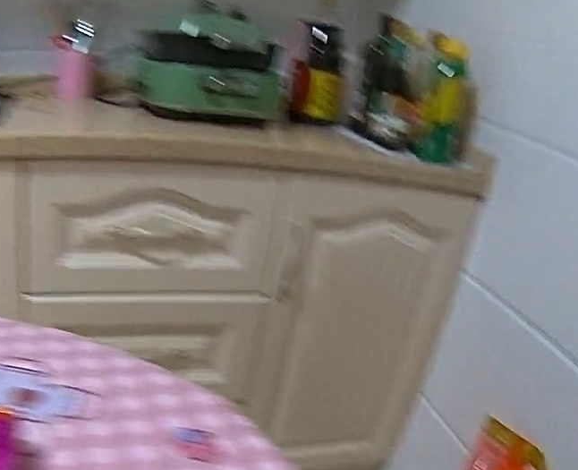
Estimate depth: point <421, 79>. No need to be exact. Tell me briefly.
The depth is 41 in.
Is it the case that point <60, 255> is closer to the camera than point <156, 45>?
Yes
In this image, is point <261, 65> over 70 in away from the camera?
No
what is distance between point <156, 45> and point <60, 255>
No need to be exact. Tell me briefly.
It's about 17 in.
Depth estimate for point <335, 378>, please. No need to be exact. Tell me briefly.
Point <335, 378> sits about 42 in away.
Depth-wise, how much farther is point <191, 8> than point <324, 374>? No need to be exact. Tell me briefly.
Depth difference is 7 in.
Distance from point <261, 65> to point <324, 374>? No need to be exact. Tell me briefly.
Around 23 in.
